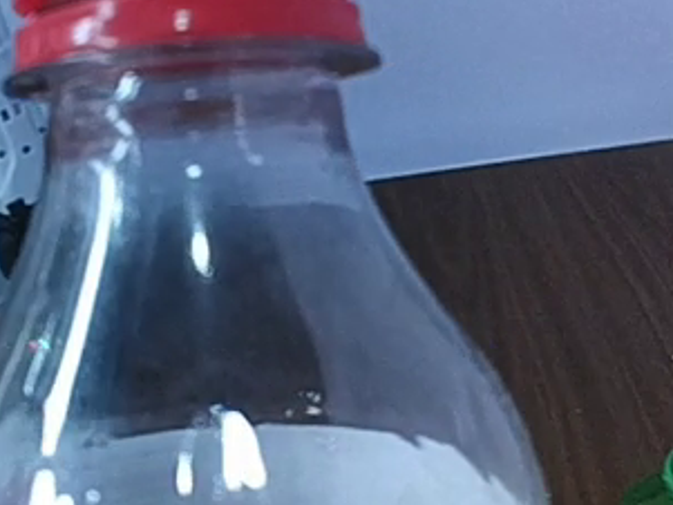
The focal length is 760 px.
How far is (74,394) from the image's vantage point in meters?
0.059

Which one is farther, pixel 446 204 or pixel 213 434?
pixel 446 204

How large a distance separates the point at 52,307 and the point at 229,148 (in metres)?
0.021

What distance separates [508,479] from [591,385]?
0.473 metres

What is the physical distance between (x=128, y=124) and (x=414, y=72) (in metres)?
0.678

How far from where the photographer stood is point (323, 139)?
6.9 cm

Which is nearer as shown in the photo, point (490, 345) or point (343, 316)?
point (343, 316)

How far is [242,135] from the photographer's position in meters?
0.064

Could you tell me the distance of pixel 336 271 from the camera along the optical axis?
6.5 centimetres

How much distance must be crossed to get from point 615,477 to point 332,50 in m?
0.450

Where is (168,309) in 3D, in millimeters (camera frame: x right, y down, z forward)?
(-14, 5, 60)

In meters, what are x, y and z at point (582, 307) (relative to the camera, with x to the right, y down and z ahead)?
(0.190, 0.042, 0.565)

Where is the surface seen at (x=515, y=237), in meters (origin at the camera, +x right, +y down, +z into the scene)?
(0.153, -0.012, 0.639)

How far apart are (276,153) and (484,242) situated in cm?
59.0

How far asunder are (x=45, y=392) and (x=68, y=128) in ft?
0.079

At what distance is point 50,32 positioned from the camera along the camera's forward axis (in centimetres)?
6.3

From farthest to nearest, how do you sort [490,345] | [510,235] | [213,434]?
1. [510,235]
2. [490,345]
3. [213,434]

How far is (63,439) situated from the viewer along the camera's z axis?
0.057 metres

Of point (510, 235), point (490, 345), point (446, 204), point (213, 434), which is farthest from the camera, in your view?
point (446, 204)

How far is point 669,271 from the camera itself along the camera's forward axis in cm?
58.1

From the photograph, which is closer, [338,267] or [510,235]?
[338,267]

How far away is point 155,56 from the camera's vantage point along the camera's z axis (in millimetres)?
61

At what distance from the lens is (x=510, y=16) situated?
0.690 m
